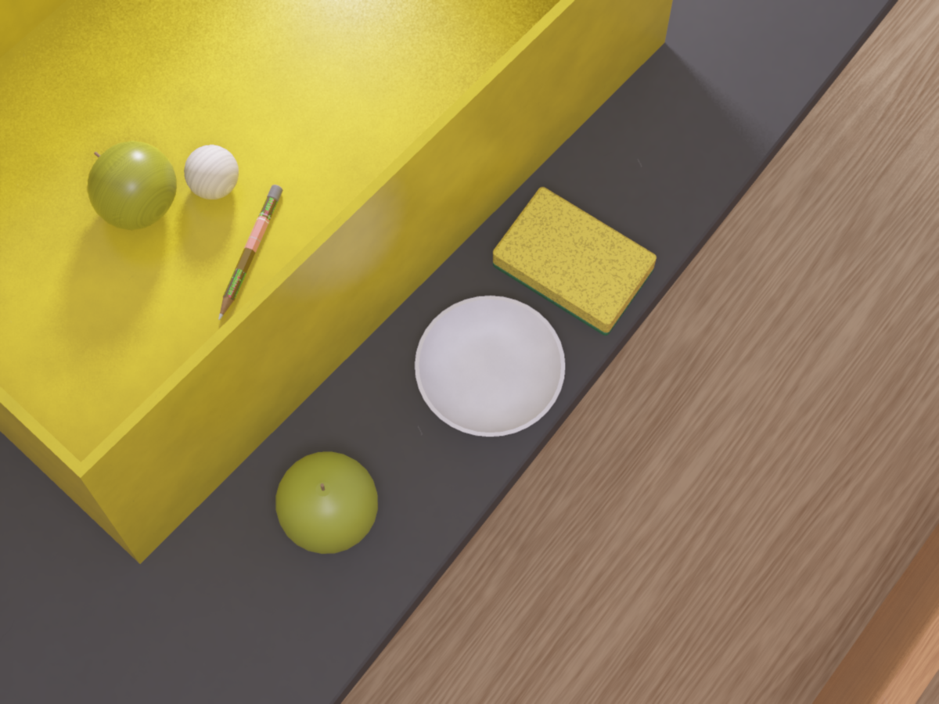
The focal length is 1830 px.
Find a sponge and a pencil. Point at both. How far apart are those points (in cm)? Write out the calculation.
Sponge: at (573, 260), depth ≈ 141.7 cm
Pencil: at (250, 248), depth ≈ 143.8 cm
Difference in the image plane ≈ 25.2 cm
Depth difference = 143.8 − 141.7 = 2.1 cm
Distance = √(difference in the image plane² + depth difference²) = √(25.2² + 2.1²) = 25.3 cm
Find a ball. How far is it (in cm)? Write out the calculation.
Pixel: (211, 172)
Edges: (184, 172), (238, 172)
Span in pixels = 238 − 184 = 54 px
Actual span ≈ 4.2 cm
Distance = focal length × actual span ÷ span in pixels = 1830 × 4.2 ÷ 54 = 142.3 cm
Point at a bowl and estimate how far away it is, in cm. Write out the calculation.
Pixel: (490, 366)
Edges: (424, 333), (556, 399)
Span in pixels = √((556 − 424)² + (399 − 333)²) = 148 px
Actual span ≈ 11.3 cm
Distance = focal length × actual span ÷ span in pixels = 1830 × 11.3 ÷ 148 = 139.7 cm
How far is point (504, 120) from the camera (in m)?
1.331
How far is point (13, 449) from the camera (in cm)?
139.2
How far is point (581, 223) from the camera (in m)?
1.428
